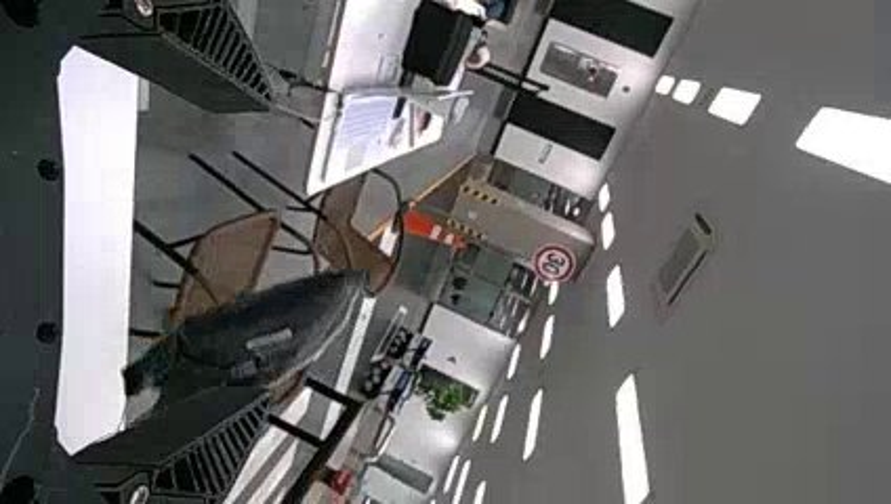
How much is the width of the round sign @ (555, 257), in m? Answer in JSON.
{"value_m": 0.450}
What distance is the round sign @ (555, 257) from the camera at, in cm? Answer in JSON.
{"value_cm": 521.0}
